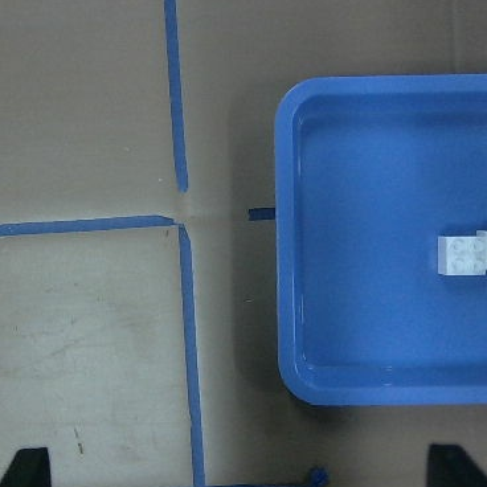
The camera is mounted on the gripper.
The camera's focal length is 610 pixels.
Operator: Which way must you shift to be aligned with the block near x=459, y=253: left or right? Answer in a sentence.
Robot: Pretty sure it's right.
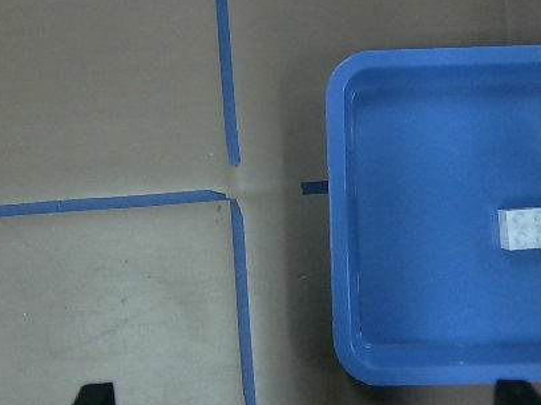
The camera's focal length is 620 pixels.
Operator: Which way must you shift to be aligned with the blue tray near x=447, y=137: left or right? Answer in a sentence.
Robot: Pretty sure it's right.
